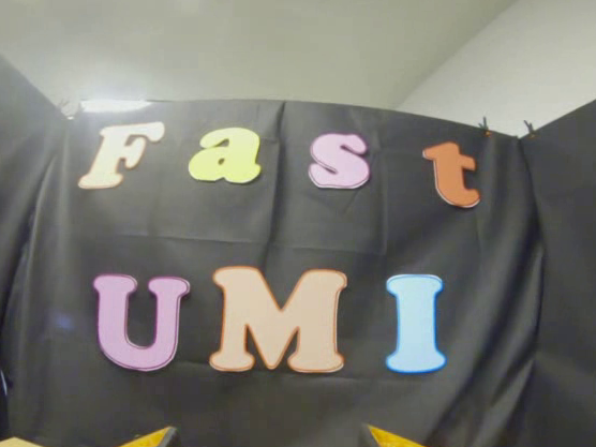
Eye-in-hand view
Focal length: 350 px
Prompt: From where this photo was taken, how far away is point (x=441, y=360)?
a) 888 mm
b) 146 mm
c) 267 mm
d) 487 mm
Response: a

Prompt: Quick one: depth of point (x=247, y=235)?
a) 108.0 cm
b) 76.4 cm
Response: a

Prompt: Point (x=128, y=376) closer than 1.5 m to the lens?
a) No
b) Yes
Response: b

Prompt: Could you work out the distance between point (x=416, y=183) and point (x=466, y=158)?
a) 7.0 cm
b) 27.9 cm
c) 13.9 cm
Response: b

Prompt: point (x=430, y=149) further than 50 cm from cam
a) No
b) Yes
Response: b

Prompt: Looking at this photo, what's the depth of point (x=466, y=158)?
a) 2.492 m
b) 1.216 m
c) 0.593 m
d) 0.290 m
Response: b

